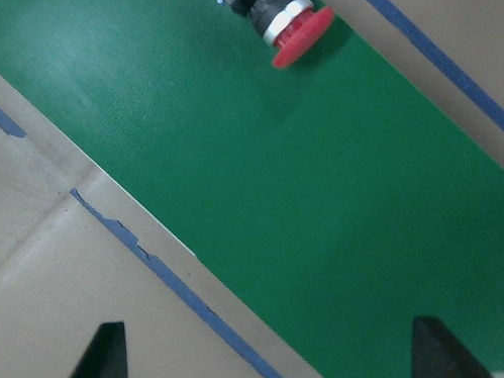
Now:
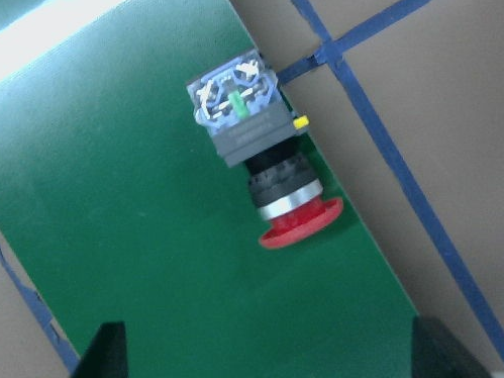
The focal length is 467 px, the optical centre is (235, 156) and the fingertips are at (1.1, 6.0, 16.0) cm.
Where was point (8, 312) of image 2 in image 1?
[99, 245]
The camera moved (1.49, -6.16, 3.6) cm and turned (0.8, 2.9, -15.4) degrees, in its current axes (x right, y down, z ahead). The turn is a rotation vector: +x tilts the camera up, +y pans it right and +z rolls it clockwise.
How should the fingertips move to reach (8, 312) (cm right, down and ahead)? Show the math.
In image 1: (99, 245)
Lens distortion: small
Corrected for the turn = (99, 245) rotated by (-0.8, -2.9, 15.4) degrees = (53, 210)
Shift in y = 210 - 312 = -102 px
Pixels from centre = 210 - 156 = 54 px
Depth = (focal length × move down - pixels from centre × move ahead) / shift = (467 × (-6.16) - 54 × 3.6) / (-102) = (-2876.72 - 194.4) / (-102) = -3071.12 / (-102) = 30.1 cm
Right of the camera = (x - centre x) × depth / focal length = (8 - 235) × 30.1 / 467 = -14.6 cm
Down from the camera = (y - centre y) × depth / focal length = (312 - 156) × 30.1 / 467 = 10.1 cm
From the fingertips = (right, down, depth) - fingertips = (-14.6, 10.1, 30.1) - (1.1, 6.0, 16.0) = (-15.7, 4.1, 14.1) cm
Between the fingers? no
